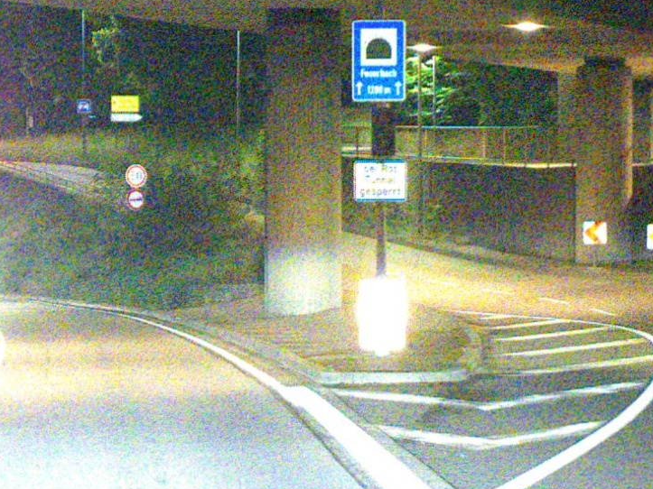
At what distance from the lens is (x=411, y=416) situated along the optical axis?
25.0 m

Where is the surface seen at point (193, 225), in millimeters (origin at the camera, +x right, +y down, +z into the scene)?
(-3165, -468, 73980)

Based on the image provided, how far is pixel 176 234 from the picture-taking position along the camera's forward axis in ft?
246

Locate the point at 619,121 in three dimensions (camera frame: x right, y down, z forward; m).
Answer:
(6.80, -2.85, 72.34)

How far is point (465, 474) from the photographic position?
18.9 meters

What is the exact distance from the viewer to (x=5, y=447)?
2232 cm

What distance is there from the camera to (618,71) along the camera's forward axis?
72.3 metres

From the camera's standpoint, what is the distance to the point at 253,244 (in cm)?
7029

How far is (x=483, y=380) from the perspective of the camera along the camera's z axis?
30.8m

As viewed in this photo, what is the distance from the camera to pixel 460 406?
26750 millimetres

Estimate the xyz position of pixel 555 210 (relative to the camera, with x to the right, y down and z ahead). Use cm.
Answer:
(575, -85, 7787)

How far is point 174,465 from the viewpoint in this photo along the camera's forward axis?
66.2 ft
